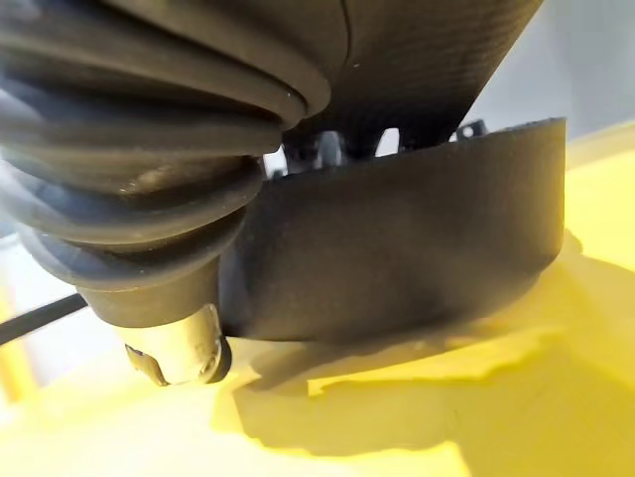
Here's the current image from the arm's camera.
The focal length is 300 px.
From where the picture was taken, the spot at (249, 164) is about 6.2 centimeters away.
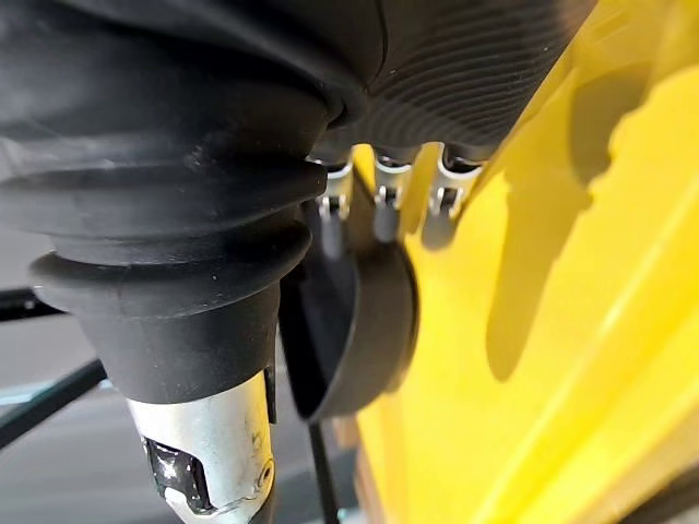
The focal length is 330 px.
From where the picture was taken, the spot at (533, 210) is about 16.1 centimeters away.
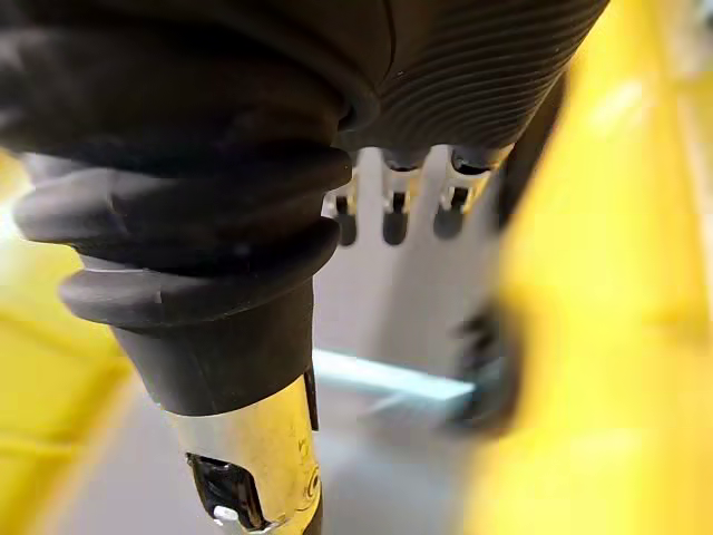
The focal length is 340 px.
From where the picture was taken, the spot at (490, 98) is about 8.2 centimeters away.
